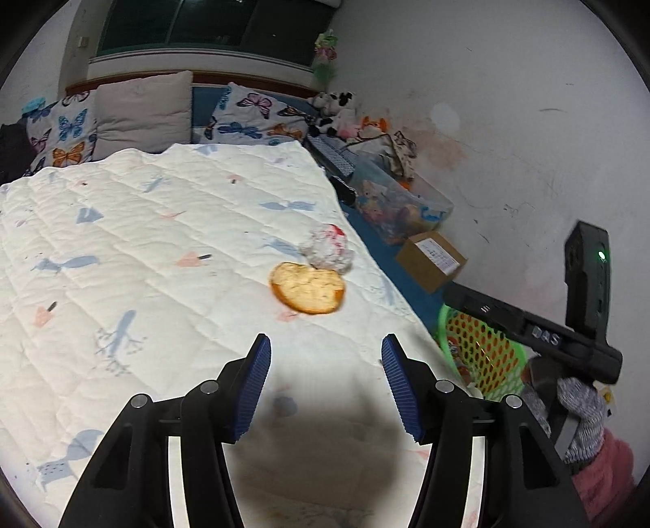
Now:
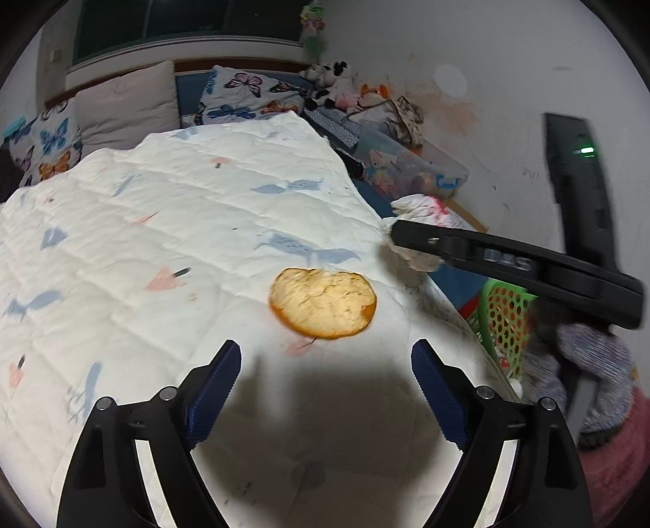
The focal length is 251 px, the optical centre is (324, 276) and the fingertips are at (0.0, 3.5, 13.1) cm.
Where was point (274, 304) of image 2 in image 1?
[272, 284]
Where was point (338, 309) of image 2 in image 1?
[317, 294]
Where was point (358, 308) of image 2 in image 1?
[332, 294]
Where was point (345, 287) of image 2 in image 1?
[324, 280]
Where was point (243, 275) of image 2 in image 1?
[251, 265]
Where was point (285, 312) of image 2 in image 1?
[280, 291]
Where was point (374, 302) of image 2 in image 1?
[343, 289]
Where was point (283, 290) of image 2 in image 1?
[280, 276]
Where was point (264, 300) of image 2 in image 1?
[265, 282]
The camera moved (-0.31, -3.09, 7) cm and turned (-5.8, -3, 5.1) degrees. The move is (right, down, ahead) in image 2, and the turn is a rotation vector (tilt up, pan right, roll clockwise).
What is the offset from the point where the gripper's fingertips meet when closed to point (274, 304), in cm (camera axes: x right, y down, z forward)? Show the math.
Same point in image 1: (272, 284)
Lens distortion: small
Without the rotation = (272, 284) rotated by (5.8, 3, -5.1) degrees = (285, 263)
Parallax in y = 263 - 304 = -41 px
Pixels from centre = 263 - 276 = -13 px
Depth = (focal length · move down - pixels from centre · move ahead) / parallax = (251 · (-3.09) - (-13) · 7) / (-41) = (-775.59 - (-91)) / (-41) = -684.59 / (-41) = 16.7 cm
Right of the camera = (x - centre x) · depth / focal length = (274 - 324) · 16.7 / 251 = -3.3 cm
Down from the camera = (y - centre y) · depth / focal length = (304 - 276) · 16.7 / 251 = 1.9 cm
From the fingertips = (right, down, depth) - fingertips = (-3.3, 1.9, 16.7) - (0.0, 3.5, 13.1) = (-3.3, -1.6, 3.6) cm
Is that point where the fingertips would close? no
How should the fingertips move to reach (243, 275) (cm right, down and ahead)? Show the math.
Same point in image 1: (251, 265)
Lens distortion: small
Without the rotation = (251, 265) rotated by (5.8, 3, -5.1) degrees = (263, 246)
Parallax in y = 246 - 275 = -29 px
Pixels from centre = 246 - 276 = -30 px
Depth = (focal length · move down - pixels from centre · move ahead) / parallax = (251 · (-3.09) - (-30) · 7) / (-29) = (-775.59 - (-210)) / (-29) = -565.59 / (-29) = 19.5 cm
Right of the camera ≈ -6.5 cm
Down from the camera ≈ -0.1 cm
From the fingertips = (right, down, depth) - fingertips = (-6.5, -0.1, 19.5) - (0.0, 3.5, 13.1) = (-6.5, -3.6, 6.4) cm
Is that point where the fingertips would close? no
